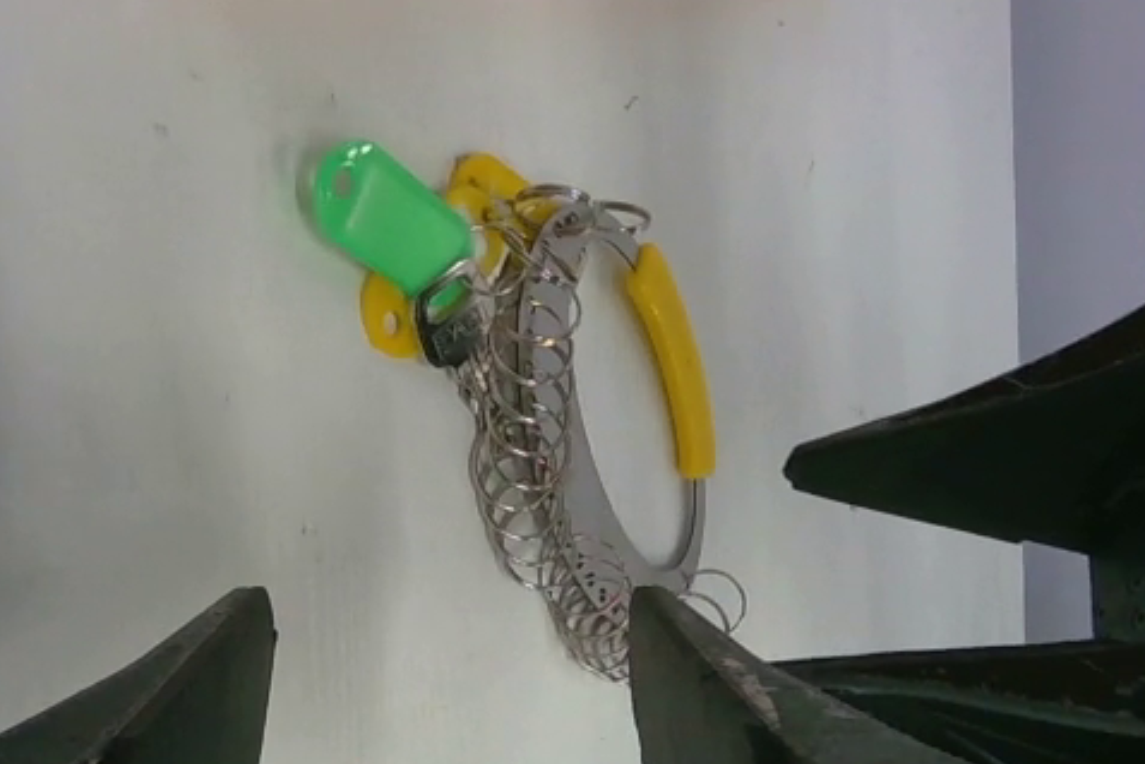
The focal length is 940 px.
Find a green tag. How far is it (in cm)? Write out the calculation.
Position in the image: (375, 210)
Edges: (319, 163), (445, 270)
Apparent size = √((445 - 319)² + (270 - 163)²) = 165 px
Physical size ≈ 3.7 cm
Depth = focal length × physical size / apparent size = 940 × 3.7 / 165 = 21.1 cm
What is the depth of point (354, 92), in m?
0.204
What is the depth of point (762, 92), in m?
0.357
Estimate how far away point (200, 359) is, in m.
0.175
